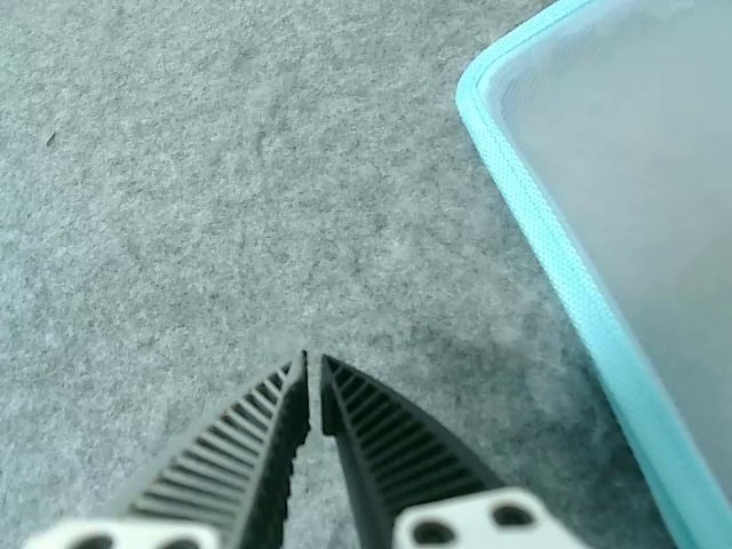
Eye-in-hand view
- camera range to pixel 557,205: 6.3 in
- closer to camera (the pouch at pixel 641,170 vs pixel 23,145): the pouch at pixel 641,170
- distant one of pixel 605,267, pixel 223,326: pixel 223,326
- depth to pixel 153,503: 3.2 in
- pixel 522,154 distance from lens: 6.7 in
